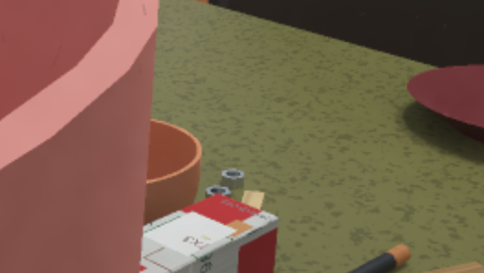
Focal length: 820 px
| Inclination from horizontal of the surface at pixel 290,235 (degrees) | 0 |
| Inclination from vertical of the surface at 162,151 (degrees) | 6 |
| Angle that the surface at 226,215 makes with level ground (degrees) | 0 |
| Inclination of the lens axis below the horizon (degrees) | 20 |
